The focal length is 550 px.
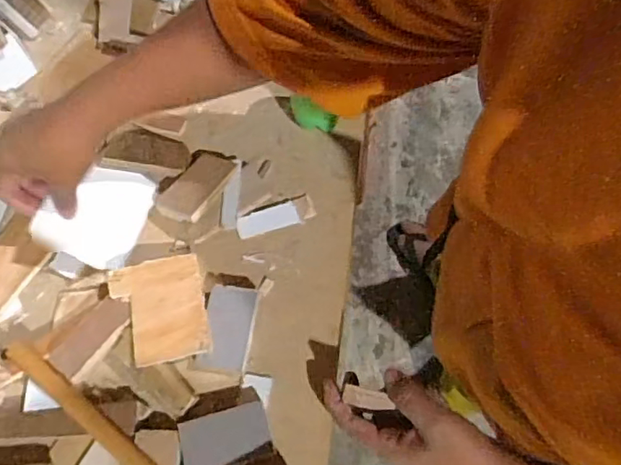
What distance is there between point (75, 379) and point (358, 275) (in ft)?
3.103

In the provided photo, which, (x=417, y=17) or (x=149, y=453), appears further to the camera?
(x=149, y=453)

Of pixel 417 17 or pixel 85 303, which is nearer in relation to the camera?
pixel 417 17

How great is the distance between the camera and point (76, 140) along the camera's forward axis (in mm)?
410

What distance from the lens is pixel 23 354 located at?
0.498m

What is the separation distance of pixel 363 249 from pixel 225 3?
1.053 meters

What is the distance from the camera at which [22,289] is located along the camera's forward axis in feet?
1.742

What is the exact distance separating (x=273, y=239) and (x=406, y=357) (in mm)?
829

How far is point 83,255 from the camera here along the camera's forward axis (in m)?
0.515

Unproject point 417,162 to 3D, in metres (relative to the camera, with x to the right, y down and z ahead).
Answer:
(0.288, -0.190, 1.485)

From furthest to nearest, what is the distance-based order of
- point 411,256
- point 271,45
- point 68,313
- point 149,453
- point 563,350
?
point 411,256, point 68,313, point 149,453, point 271,45, point 563,350

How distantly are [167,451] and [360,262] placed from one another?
0.959 meters

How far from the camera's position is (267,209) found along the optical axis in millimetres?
554

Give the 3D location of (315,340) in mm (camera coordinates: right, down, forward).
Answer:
(4, 100, 506)

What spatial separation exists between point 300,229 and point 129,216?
0.563 feet

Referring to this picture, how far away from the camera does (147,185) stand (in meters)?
0.568

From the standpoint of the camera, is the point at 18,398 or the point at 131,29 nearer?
the point at 18,398

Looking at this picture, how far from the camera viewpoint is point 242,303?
0.510 meters

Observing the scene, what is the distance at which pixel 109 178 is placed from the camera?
0.529 m

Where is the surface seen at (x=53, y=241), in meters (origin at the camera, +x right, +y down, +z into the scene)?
(-0.232, 0.008, 0.497)

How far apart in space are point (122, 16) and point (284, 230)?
344 mm

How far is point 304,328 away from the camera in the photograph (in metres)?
0.511

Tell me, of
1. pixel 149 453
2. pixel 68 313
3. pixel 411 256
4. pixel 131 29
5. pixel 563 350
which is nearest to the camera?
pixel 563 350
